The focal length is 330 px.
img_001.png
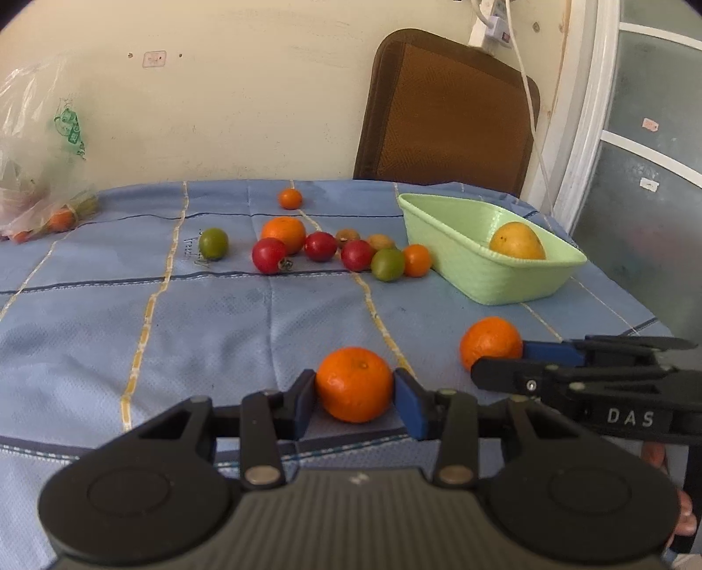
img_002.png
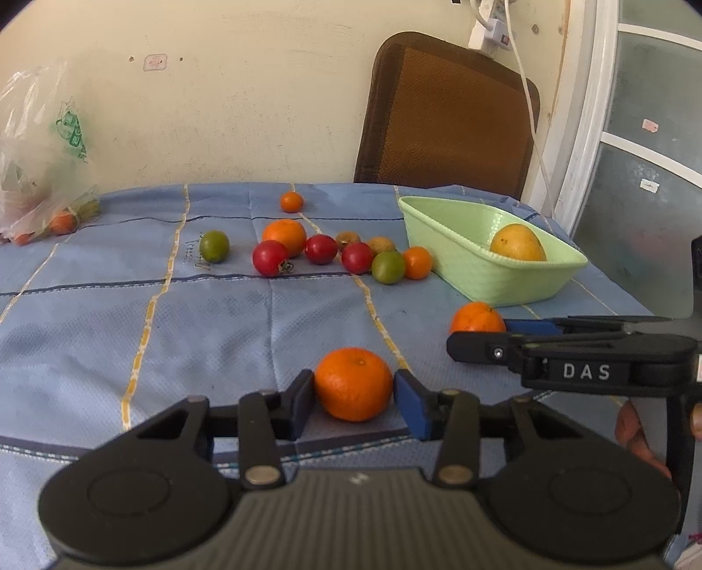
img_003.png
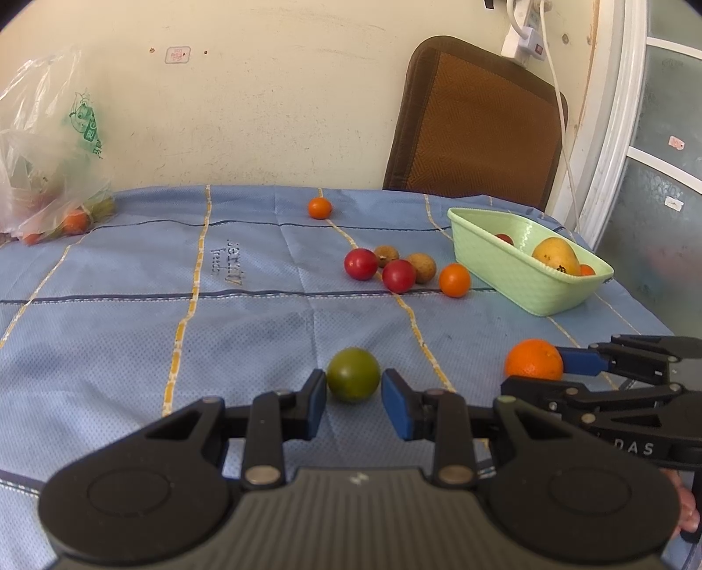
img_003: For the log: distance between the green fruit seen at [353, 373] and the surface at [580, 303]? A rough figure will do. It comes to 31 centimetres.
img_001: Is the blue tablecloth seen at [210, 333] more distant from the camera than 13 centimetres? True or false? True
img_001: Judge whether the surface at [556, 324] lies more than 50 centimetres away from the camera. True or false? False
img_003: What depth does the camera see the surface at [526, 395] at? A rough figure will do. I'd estimate 17 centimetres.
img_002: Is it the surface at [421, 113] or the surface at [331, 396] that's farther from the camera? I'd go with the surface at [421, 113].
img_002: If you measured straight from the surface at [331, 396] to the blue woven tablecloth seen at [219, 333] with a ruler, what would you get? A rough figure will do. Approximately 9 centimetres.
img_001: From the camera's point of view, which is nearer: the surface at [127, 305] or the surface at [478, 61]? the surface at [127, 305]
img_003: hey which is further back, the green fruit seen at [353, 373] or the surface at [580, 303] The surface at [580, 303] is further away.
